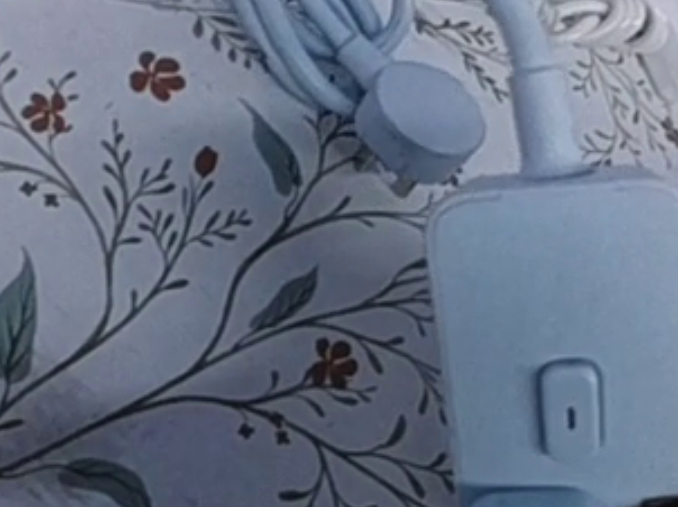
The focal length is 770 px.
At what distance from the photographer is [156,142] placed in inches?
8.03

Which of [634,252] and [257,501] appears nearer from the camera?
[634,252]

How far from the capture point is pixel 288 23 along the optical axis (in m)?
0.231

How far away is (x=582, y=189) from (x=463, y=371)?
3.5 centimetres

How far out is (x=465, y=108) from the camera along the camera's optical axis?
231 millimetres

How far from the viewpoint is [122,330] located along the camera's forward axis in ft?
0.593

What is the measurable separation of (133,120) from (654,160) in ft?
0.843

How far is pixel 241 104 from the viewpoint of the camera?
8.84 inches

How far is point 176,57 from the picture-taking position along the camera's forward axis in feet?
0.712

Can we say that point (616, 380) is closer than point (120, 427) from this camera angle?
Yes

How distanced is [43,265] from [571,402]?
0.410 ft

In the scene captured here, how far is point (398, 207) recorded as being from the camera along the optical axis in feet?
0.802

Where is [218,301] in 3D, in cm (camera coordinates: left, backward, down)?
(3.1, -19.8, 1.2)

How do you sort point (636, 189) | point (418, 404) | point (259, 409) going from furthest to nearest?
point (418, 404), point (259, 409), point (636, 189)

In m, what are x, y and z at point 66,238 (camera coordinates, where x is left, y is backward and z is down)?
(0.067, -0.181, -0.004)

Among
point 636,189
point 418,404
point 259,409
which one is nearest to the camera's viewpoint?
point 636,189

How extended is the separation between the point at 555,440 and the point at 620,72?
293mm

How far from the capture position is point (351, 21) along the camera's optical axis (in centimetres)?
23.8

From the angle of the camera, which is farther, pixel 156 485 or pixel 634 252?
pixel 156 485

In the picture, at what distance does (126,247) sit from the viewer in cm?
18.9

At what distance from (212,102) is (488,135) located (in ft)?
0.371

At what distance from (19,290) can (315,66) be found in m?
0.114

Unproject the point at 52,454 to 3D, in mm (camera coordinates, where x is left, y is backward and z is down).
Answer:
(65, -161, 44)
